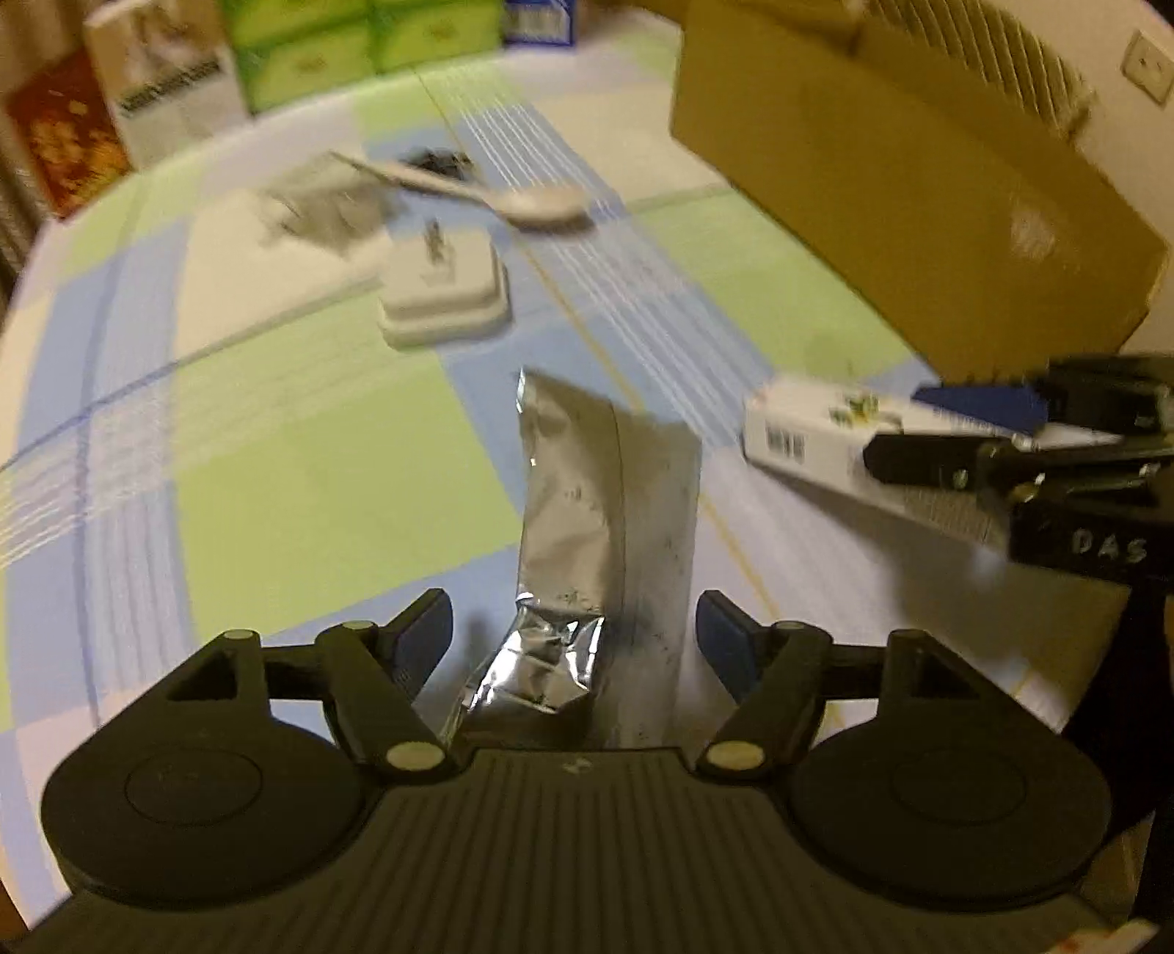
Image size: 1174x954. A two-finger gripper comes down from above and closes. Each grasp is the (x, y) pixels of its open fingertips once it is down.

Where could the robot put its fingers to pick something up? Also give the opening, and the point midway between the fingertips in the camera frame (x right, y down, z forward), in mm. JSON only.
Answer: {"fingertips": [[370, 301], [525, 288]], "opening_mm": 81, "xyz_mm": [-66, -88, 264]}

